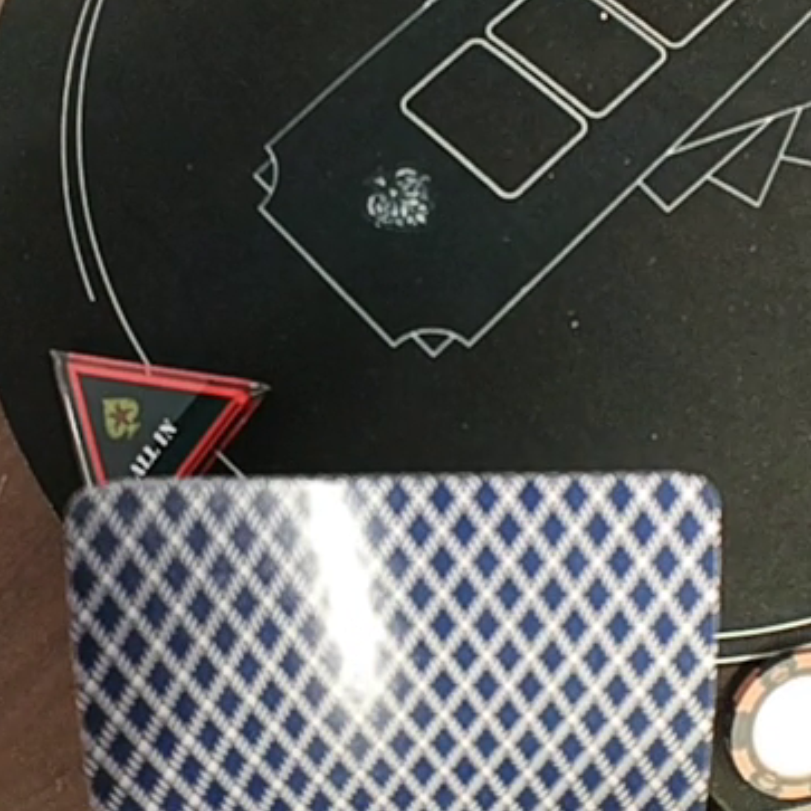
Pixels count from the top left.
Query: Give the distance from the end effector fingertips to the red triangle marker. Use mm.
Result: Around 142 millimeters
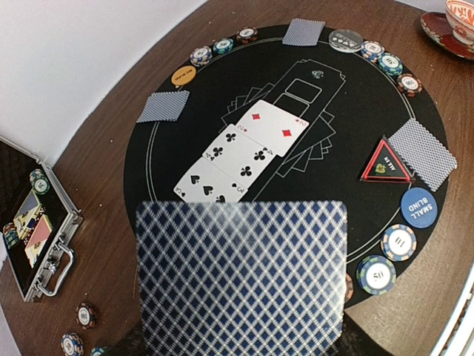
Query: Give the distance from the end effector fingertips to the red-edged black triangle marker. Use mm.
Result: Around 254 millimeters
